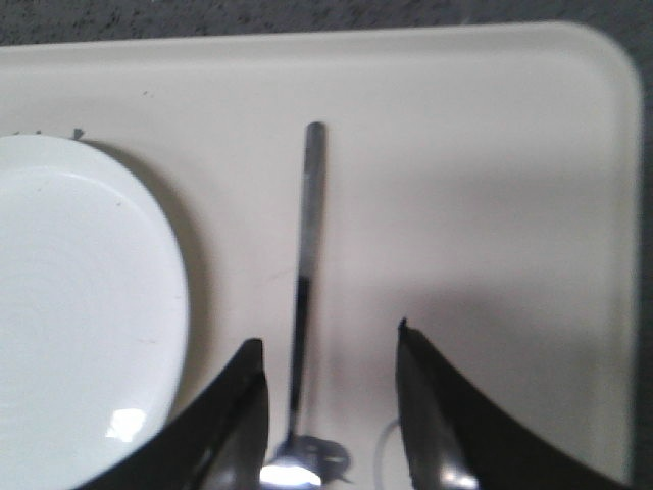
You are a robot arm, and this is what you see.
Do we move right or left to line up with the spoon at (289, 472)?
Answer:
left
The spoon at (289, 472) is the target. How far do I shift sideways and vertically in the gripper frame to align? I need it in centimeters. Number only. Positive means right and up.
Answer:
(-1.7, -8.7)
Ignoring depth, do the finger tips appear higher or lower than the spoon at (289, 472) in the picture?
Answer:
higher
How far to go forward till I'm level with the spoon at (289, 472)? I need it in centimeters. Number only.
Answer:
5.5
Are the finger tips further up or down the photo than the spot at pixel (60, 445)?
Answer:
up
